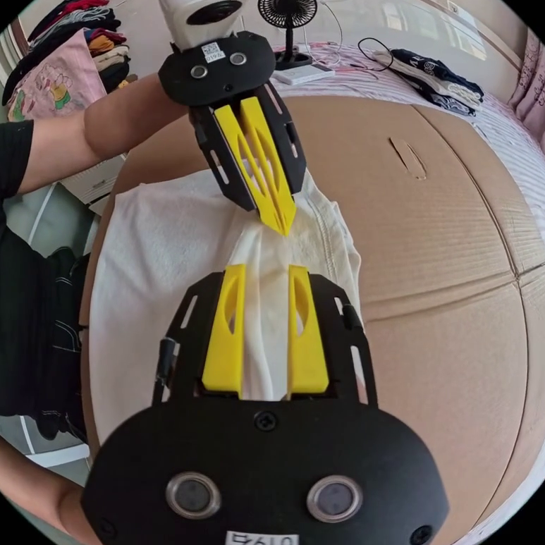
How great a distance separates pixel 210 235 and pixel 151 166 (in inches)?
12.77

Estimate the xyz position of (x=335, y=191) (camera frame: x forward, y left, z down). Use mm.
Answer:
(345, -119, -151)

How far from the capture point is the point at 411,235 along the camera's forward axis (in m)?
0.304

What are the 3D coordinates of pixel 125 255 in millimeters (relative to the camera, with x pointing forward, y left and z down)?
(325, 286, -33)

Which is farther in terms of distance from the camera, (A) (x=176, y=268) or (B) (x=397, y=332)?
(A) (x=176, y=268)

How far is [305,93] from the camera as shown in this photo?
0.506 m

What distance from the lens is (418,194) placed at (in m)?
0.333

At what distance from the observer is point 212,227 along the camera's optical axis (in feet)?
1.053

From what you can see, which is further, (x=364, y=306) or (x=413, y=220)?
(x=413, y=220)

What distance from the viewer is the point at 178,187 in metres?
0.357

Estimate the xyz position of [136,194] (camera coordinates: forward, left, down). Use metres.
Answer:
(0.358, 0.300, -0.173)

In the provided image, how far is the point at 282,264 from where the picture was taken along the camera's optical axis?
289 millimetres

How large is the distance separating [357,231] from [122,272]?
0.434 metres

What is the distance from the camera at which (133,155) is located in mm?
465

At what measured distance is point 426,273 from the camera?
0.279 meters

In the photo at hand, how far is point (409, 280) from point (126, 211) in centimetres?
56.6

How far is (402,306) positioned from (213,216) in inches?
13.50

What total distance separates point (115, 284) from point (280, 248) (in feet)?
1.047

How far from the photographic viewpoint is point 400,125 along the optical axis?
0.423 m

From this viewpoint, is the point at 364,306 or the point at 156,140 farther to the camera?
the point at 156,140

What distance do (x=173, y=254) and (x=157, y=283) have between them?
5.6 centimetres
